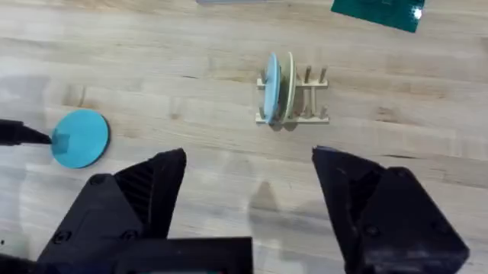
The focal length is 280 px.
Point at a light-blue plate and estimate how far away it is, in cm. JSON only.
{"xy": [80, 134], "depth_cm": 53.6}
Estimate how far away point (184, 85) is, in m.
0.54
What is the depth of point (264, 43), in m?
0.55
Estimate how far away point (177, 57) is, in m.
0.56
